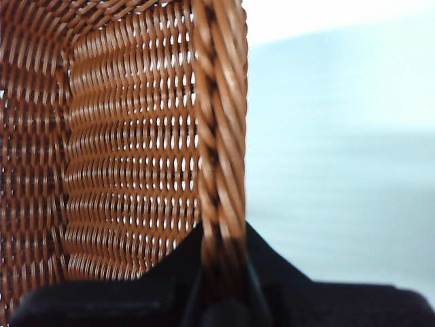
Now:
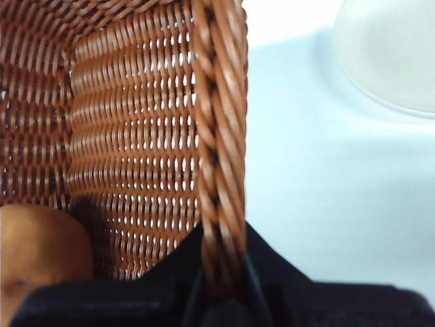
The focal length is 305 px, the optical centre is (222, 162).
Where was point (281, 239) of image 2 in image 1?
[375, 228]
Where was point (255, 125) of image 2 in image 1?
[354, 91]
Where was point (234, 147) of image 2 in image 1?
moved
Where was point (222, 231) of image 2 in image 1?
moved
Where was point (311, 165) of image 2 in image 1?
[426, 147]
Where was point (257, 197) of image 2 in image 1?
[348, 176]
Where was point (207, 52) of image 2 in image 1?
moved
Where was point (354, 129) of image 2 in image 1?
out of view
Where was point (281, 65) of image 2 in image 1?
[396, 20]
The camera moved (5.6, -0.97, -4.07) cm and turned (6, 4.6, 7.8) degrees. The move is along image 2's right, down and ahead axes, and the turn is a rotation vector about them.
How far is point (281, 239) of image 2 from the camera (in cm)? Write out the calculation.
In image 1: (375, 228)
Lens distortion: small
With the camera's turn undone = (375, 228) rotated by (-6, -4.6, -7.8) degrees = (358, 239)
Shift in x = 358 - 281 = 77 px
Pixels from centre = 358 - 222 = 136 px
Depth = (focal length * move right - pixels from centre * move ahead) / shift = (305 * 5.6 - 136 * (-4.07)) / 77 = (1708 - (-553.52)) / 77 = 2261.52 / 77 = 29.4 cm
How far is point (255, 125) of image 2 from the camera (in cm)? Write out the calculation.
In image 1: (354, 91)
Lens distortion: small
With the camera's turn undone = (354, 91) rotated by (-6, -4.6, -7.8) degrees = (315, 111)
Shift in x = 315 - 255 = 60 px
Pixels from centre = 315 - 222 = 93 px
Depth = (focal length * move right - pixels from centre * move ahead) / shift = (305 * 5.6 - 93 * (-4.07)) / 60 = (1708 - (-378.51)) / 60 = 2086.51 / 60 = 34.8 cm
